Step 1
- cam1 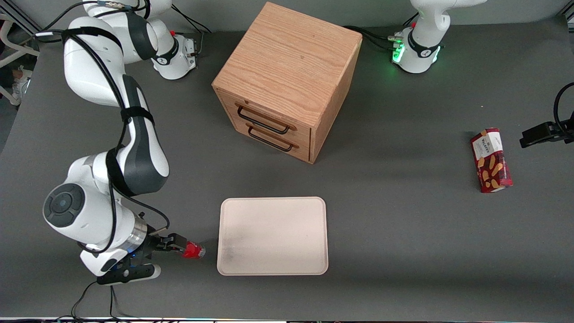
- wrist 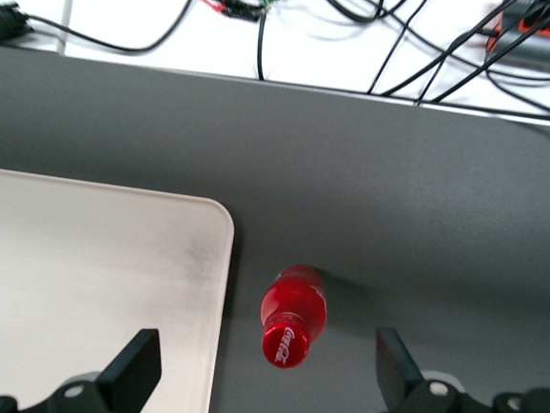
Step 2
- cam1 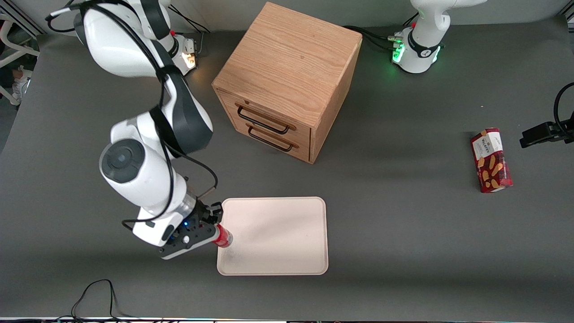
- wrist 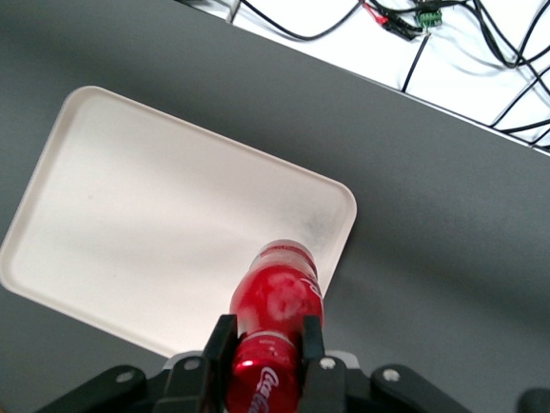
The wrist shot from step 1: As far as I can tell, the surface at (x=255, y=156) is 396 millimeters from the camera.
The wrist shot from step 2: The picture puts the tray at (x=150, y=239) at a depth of 450 millimeters.
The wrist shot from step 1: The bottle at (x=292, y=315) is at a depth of 219 millimeters.
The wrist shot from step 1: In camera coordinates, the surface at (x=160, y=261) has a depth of 399 millimeters.
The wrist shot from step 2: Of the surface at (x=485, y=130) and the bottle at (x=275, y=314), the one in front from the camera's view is the bottle at (x=275, y=314).
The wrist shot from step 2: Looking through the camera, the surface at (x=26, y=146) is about 464 millimeters away.
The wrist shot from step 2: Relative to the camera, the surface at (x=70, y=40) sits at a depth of 469 millimeters.
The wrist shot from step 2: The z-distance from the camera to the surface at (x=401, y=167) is 442 millimeters.
